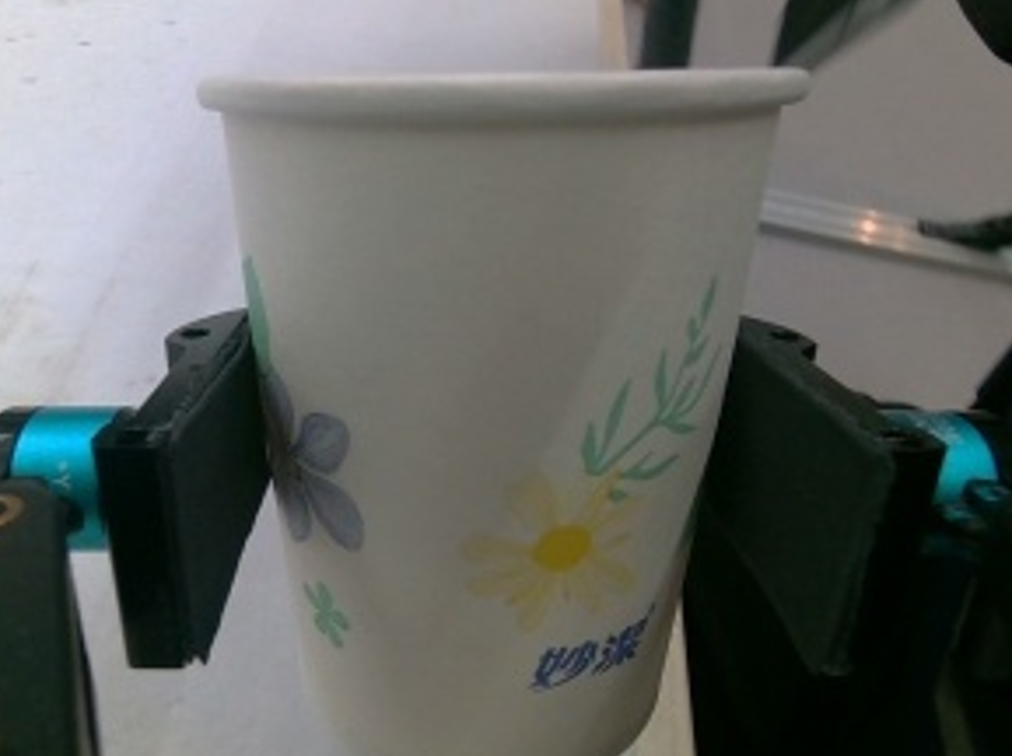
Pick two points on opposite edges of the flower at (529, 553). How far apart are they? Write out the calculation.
Physical size ≈ 1.7 cm
Edge pixels: (464, 556), (617, 549)
Apparent size = √((617 - 464)² + (556 - 549)²) = 153 px
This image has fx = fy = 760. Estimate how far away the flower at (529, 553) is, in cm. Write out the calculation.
Distance = focal length × physical size / apparent size = 760 × 1.7 / 153 = 8.4 cm
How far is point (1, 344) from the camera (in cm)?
19.6
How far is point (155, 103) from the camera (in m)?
0.263
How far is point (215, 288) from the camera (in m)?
0.213
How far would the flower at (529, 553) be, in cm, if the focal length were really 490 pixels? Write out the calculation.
Distance = focal length × physical size / apparent size = 490 × 1.7 / 153 = 5.4 cm
